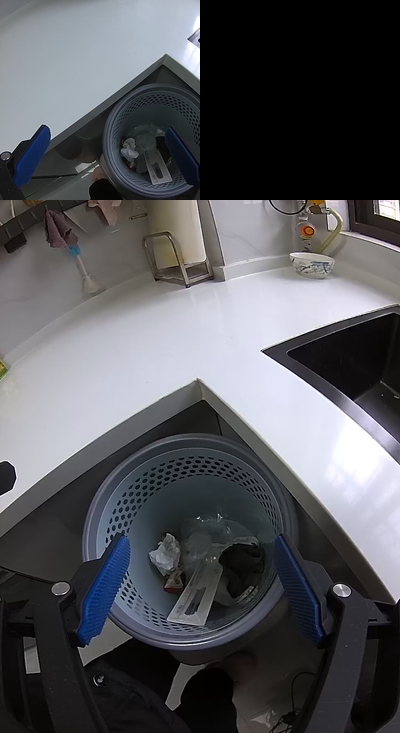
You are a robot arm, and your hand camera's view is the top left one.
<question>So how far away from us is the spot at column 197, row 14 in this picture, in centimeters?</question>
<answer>Roughly 34.8 cm from the viewpoint.</answer>
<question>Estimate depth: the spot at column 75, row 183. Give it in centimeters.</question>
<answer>88.6 cm or so.</answer>
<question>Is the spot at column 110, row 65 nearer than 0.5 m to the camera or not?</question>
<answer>Yep</answer>
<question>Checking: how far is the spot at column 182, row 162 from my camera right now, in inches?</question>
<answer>Somewhere near 3.0 in.</answer>
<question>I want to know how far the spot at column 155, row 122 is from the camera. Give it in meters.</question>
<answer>About 0.491 m from the camera.</answer>
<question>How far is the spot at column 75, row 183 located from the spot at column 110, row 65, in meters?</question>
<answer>0.920 m</answer>
